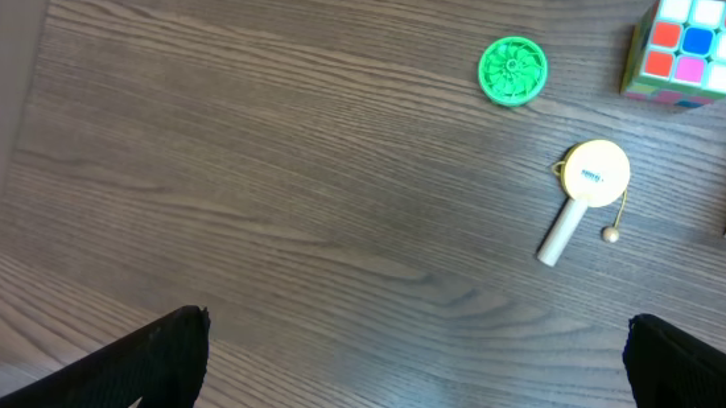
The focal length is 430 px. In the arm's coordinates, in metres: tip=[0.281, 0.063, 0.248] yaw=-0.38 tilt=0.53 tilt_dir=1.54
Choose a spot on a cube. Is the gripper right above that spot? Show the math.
Cube: pixel (693, 46)
Where the gripper would land: (480, 232)
Offset right in the image ≈ 0.137 m
Offset up in the image ≈ 0.125 m
Image right, in the arm's axes = (cos(yaw), sin(yaw)) = (cos(-0.38), sin(-0.38)) = (0.929, -0.371)
Image up, in the arm's axes = (-sin(yaw), cos(yaw)) = (0.371, 0.929)
Move = offset right * image right + offset up * image up = 0.137 * (0.929, -0.371) + 0.125 * (0.371, 0.929) = (0.174, 0.065) m
New position = tip + move = (0.281, 0.063) + (0.174, 0.065) = (0.455, 0.128) m
Length of the move = sqrt(0.174^2 + 0.065^2) = 0.186 m
Lined up (within 0.02 m)? 0.186 >= 0.02, so no
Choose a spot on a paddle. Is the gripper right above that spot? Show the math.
Paddle: pixel (585, 196)
Where the gripper would land: (480, 232)
Offset right in the image ≈ 0.078 m
Offset up in the image ≈ 0.030 m
Image right, in the arm's axes = (cos(yaw), sin(yaw)) = (cos(-0.38), sin(-0.38)) = (0.929, -0.371)
Image up, in the arm's axes = (-sin(yaw), cos(yaw)) = (0.371, 0.929)
Move = offset right * image right + offset up * image up = 0.078 * (0.929, -0.371) + 0.030 * (0.371, 0.929) = (0.084, -0.001) m
New position = tip + move = (0.281, 0.063) + (0.084, -0.001) = (0.365, 0.062) m
Length of the move = sqrt(0.084^2 + (-0.001)^2) = 0.084 m
Lined up (within 0.02 m)? 0.084 >= 0.02, so no
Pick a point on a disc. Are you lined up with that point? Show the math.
Disc: pixel (510, 70)
Where the gripper would land: (480, 232)
Offset right in the image ≈ 0.023 m
Offset up in the image ≈ 0.125 m
Image right, in the arm's axes = (cos(yaw), sin(yaw)) = (cos(-0.38), sin(-0.38)) = (0.929, -0.371)
Image up, in the arm's axes = (-sin(yaw), cos(yaw)) = (0.371, 0.929)
Move = offset right * image right + offset up * image up = 0.023 * (0.929, -0.371) + 0.125 * (0.371, 0.929) = (0.068, 0.108) m
New position = tip + move = (0.281, 0.063) + (0.068, 0.108) = (0.349, 0.171) m
Length of the move = sqrt(0.068^2 + 0.108^2) = 0.128 m
Lined up (within 0.02 m)? 0.128 >= 0.02, so no
